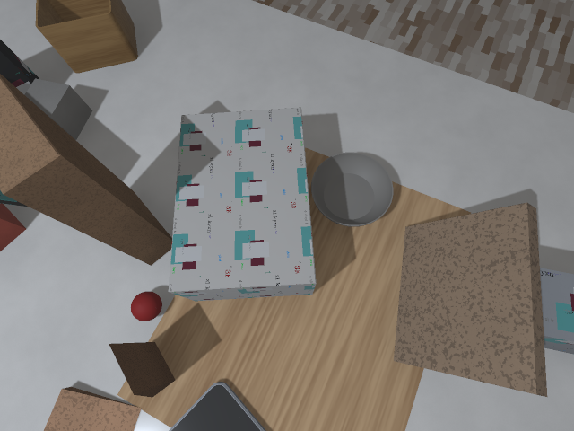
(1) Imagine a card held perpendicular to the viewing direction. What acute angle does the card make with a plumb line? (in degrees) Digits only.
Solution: 69
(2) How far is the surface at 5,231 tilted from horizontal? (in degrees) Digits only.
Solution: 90
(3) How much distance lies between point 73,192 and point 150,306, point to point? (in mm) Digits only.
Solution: 141
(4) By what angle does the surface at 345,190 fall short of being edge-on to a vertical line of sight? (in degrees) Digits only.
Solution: 90
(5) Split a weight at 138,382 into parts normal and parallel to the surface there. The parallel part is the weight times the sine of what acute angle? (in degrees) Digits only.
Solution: 90
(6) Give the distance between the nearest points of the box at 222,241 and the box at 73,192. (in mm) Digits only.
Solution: 23
